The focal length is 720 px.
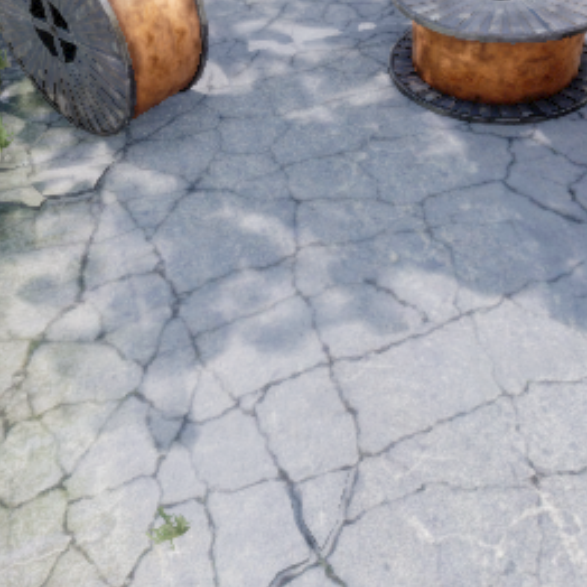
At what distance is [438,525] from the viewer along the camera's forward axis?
4.07m

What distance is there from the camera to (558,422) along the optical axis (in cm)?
440

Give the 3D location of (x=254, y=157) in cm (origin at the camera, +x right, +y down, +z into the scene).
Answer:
(-35, -123, 623)

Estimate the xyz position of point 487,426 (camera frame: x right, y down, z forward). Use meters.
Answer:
(1.13, 0.73, 4.42)

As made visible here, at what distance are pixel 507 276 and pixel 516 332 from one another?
0.49m

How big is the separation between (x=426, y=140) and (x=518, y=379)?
2497 millimetres

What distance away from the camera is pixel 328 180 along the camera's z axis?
19.6ft

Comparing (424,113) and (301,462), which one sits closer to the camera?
(301,462)

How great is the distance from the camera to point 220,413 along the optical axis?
4.59 meters

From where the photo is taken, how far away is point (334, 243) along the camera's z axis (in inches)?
216

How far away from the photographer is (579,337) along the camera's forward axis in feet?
15.7

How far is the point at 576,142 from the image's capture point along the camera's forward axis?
6.08 metres

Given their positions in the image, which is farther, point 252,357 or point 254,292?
point 254,292

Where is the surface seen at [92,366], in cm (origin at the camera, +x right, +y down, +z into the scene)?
(-132, 44, 488)

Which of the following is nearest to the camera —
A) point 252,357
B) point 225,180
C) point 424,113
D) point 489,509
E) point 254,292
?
point 489,509

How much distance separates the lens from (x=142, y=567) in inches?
159

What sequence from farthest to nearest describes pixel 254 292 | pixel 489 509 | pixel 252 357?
1. pixel 254 292
2. pixel 252 357
3. pixel 489 509

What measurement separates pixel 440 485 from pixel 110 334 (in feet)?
7.70

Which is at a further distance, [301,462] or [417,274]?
[417,274]

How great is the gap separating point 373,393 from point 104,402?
5.52 feet

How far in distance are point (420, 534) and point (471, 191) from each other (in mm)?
2788

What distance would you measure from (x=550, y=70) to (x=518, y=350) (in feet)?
9.50

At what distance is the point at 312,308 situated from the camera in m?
5.08
